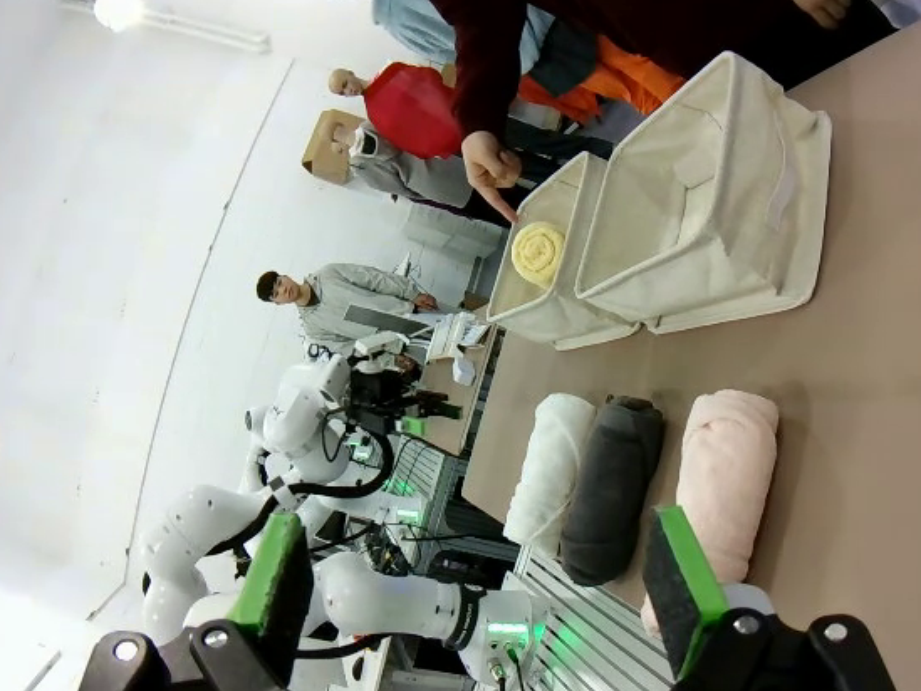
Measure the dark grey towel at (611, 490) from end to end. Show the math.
True span ≈ 20.8 cm
Opposite edges: (587, 584), (636, 399)
Apparent span = √((636 − 587)² + (584 − 399)²) = 191 px
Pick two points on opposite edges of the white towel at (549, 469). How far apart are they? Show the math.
True span ≈ 20.0 cm
Opposite edges: (529, 543), (570, 396)
Apparent span = √((570 − 529)² + (543 − 396)²) = 153 px
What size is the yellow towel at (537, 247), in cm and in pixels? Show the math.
True span ≈ 7.8 cm
Opposite edges: (526, 278), (547, 223)
Apparent span = √((547 − 526)² + (278 − 223)²) = 59 px
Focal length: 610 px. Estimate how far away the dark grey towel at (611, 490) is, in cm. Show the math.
Distance = focal length × true span ÷ apparent span = 610 × 20.8 ÷ 191 = 66.4 cm
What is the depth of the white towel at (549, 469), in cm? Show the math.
Distance = focal length × true span ÷ apparent span = 610 × 20.0 ÷ 153 = 79.7 cm
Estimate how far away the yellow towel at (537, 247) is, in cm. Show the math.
Distance = focal length × true span ÷ apparent span = 610 × 7.8 ÷ 59 = 80.6 cm
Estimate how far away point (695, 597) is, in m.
0.104
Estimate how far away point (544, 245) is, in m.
0.772
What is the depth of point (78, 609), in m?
3.511
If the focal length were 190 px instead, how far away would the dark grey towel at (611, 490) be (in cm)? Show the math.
Distance = focal length × true span ÷ apparent span = 190 × 20.8 ÷ 191 = 20.7 cm
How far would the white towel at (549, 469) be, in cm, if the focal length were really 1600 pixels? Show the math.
Distance = focal length × true span ÷ apparent span = 1600 × 20.0 ÷ 153 = 209.2 cm
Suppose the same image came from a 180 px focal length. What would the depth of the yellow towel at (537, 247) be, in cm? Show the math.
Distance = focal length × true span ÷ apparent span = 180 × 7.8 ÷ 59 = 23.8 cm
